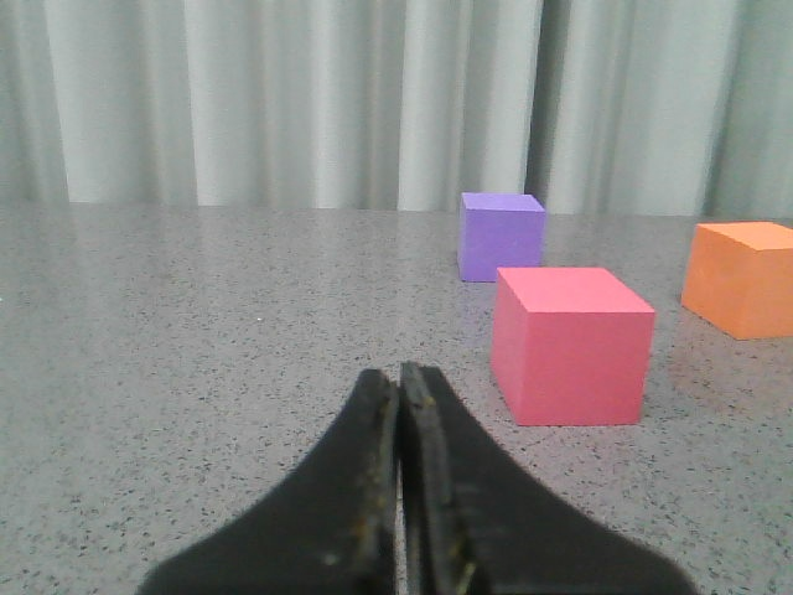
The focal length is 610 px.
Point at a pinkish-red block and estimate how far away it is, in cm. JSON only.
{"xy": [571, 329], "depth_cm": 27.9}
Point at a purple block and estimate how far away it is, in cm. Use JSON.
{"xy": [502, 226], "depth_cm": 46.7}
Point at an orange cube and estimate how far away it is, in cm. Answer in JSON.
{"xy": [739, 279], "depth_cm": 39.3}
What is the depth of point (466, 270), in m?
0.480
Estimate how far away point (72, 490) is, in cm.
24.4
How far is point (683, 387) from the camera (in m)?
0.336
